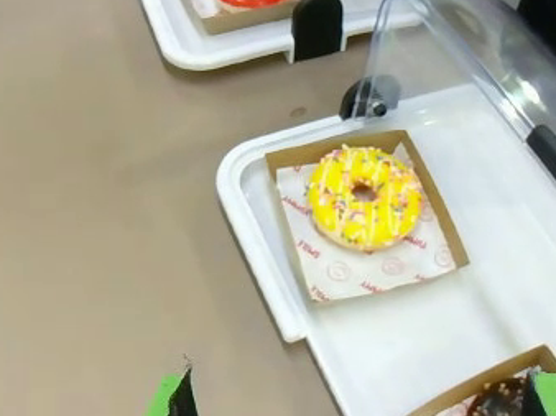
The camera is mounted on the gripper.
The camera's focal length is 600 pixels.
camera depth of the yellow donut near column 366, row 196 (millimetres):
480
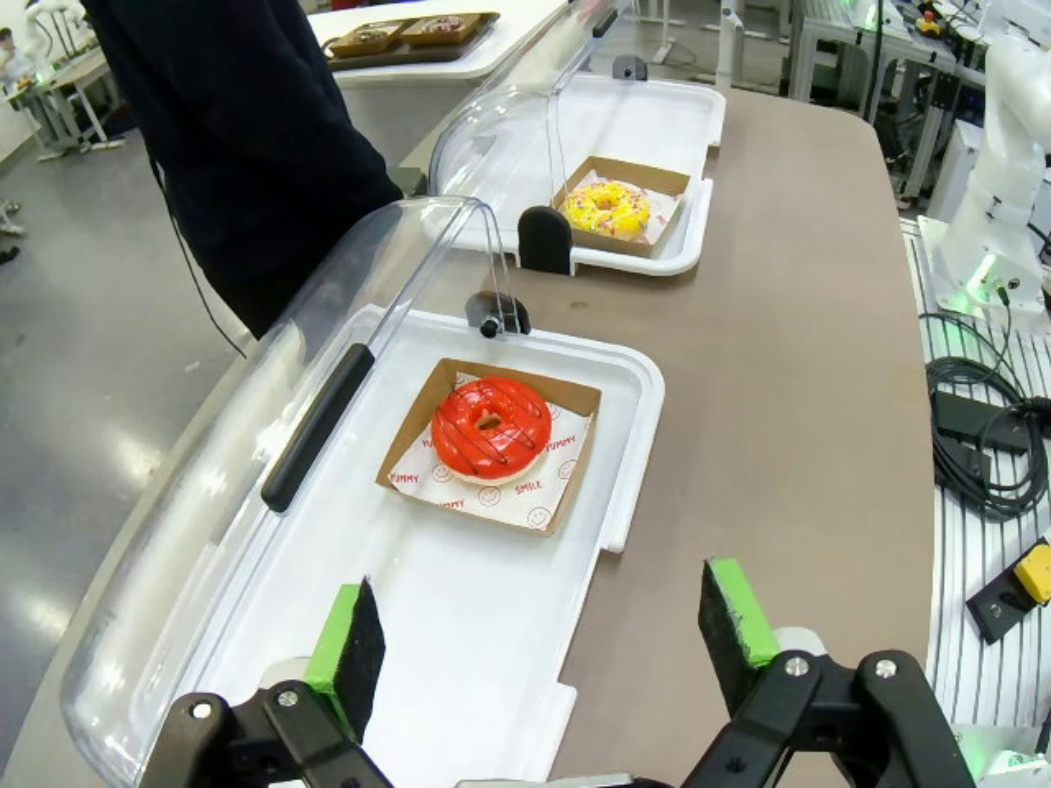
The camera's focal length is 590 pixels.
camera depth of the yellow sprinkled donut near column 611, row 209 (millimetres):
613
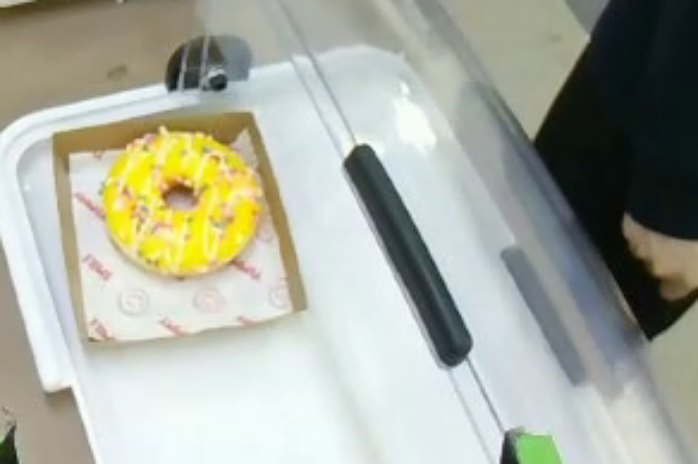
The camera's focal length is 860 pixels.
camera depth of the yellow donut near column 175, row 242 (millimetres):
496
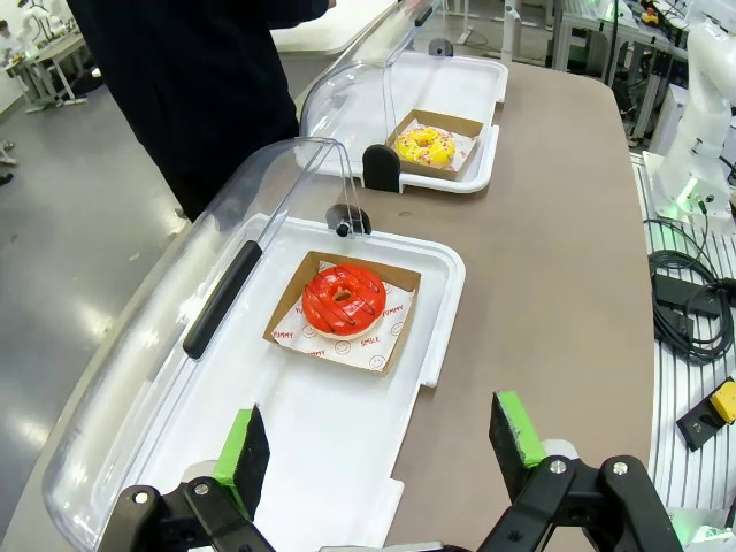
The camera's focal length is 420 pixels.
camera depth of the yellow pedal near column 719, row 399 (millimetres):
455
